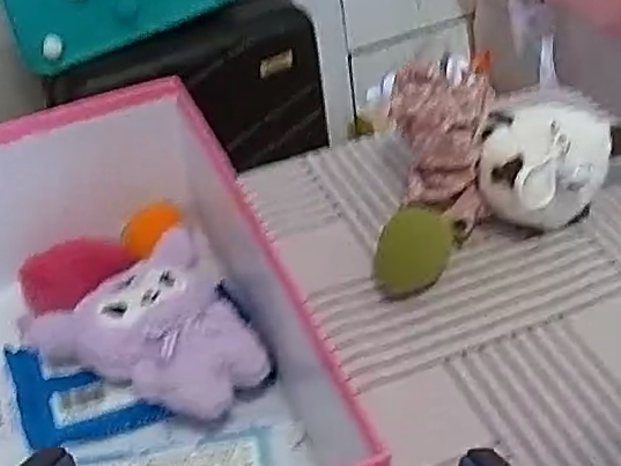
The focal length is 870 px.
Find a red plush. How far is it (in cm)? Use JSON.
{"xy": [57, 278], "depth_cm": 47.2}
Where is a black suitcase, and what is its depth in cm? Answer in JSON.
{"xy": [243, 59], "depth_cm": 107.9}
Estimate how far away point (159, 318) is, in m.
0.415
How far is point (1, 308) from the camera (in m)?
0.506
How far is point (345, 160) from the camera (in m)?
0.590
